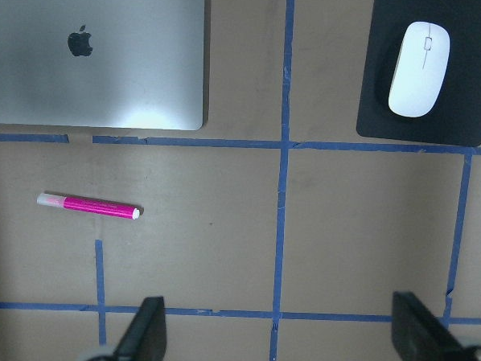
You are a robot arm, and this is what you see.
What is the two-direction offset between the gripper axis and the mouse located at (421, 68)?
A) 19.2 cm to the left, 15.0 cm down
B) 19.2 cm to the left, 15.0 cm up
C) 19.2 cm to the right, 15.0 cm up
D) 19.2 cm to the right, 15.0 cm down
C
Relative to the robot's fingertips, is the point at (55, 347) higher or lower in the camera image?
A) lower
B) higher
A
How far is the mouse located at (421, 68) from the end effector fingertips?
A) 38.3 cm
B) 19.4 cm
A
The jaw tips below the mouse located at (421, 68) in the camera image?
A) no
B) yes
B
